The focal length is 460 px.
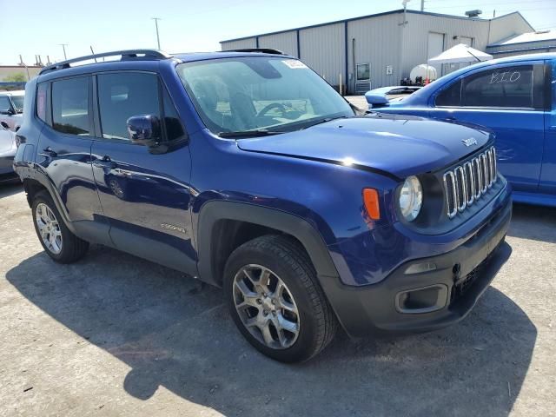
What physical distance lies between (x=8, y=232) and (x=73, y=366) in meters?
3.77

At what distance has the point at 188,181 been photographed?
293 centimetres

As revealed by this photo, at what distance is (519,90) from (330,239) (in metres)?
3.76

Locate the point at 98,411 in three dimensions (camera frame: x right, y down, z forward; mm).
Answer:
(-993, 1123, 2572)

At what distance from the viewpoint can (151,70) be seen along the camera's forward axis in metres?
3.26

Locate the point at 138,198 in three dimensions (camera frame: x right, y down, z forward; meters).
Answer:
(-1.00, -0.07, 3.32)

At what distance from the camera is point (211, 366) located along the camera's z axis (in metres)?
2.89

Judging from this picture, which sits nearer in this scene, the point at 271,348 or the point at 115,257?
the point at 271,348

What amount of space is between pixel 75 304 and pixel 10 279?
43.6 inches

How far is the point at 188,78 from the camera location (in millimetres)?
3178

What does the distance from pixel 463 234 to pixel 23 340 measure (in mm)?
3075

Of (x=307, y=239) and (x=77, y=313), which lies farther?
(x=77, y=313)

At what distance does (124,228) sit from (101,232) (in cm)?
41

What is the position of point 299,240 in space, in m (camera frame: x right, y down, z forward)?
(0.11, 0.17, 2.47)

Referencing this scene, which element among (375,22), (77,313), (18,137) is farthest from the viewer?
(375,22)

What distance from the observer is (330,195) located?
91.1 inches

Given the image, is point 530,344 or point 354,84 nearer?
point 530,344

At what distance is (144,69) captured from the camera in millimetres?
3314

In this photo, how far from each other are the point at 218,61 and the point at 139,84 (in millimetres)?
604

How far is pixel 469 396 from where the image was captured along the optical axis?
8.05 feet

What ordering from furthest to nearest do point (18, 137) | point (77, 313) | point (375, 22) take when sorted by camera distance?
point (375, 22), point (18, 137), point (77, 313)

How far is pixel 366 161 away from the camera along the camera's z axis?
235 centimetres

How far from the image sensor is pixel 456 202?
2.55 m
